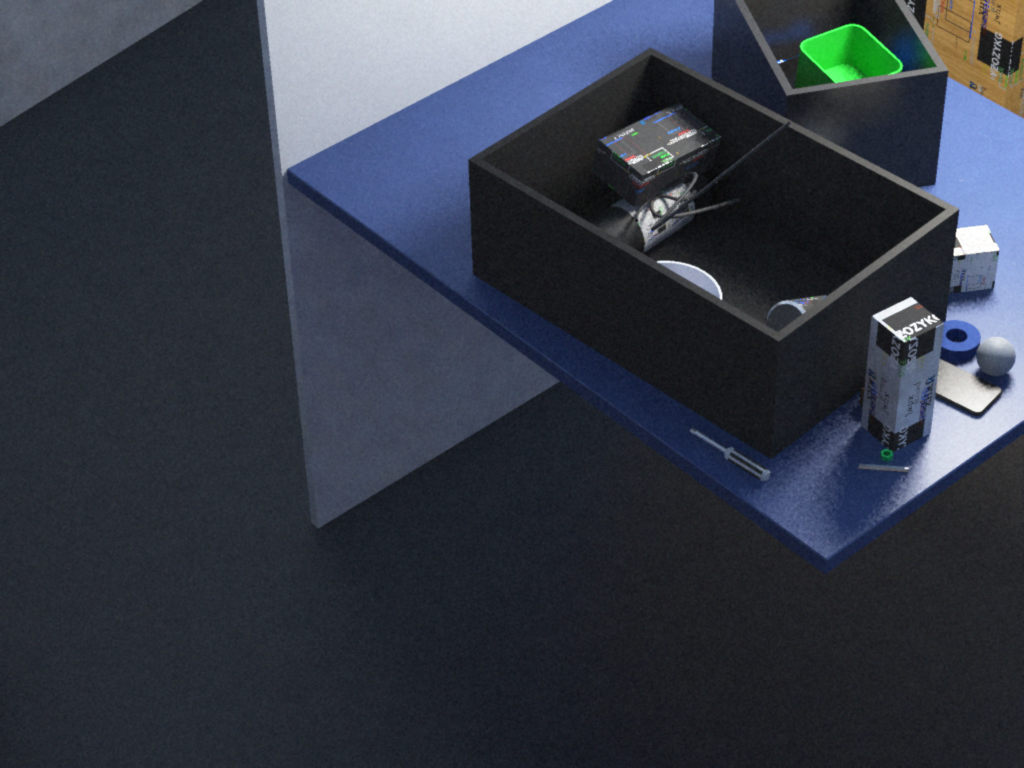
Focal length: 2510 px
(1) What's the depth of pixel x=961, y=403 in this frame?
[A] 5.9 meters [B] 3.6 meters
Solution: [B] 3.6 meters
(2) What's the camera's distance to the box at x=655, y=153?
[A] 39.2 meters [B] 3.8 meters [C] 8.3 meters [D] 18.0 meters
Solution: [B] 3.8 meters
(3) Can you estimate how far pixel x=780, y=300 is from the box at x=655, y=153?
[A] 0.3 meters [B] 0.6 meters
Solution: [A] 0.3 meters
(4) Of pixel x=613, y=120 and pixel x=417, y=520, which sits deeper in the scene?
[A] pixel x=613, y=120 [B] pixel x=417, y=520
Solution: [B] pixel x=417, y=520
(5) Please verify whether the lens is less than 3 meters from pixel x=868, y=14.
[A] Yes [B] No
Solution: [B] No
